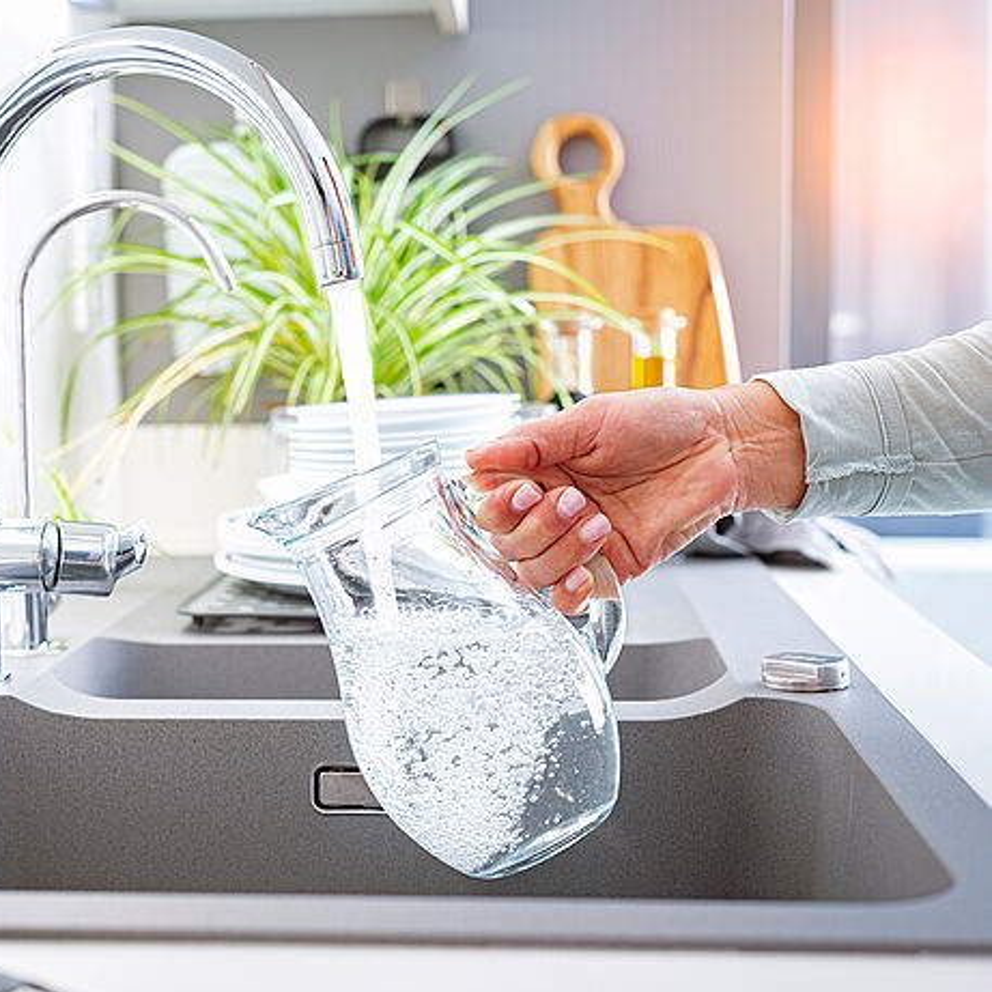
The spider plant appears at a camera distance of 1.84 m.
The span of the glass pitcher from edge to edge is 0.17 m.
The camera is separated from the dark gray sink basin @ <274, 829> by 1.23 m.
The distance of the glass pitcher @ <459, 668> from the spider plant @ <407, 278> is about 0.88 m.
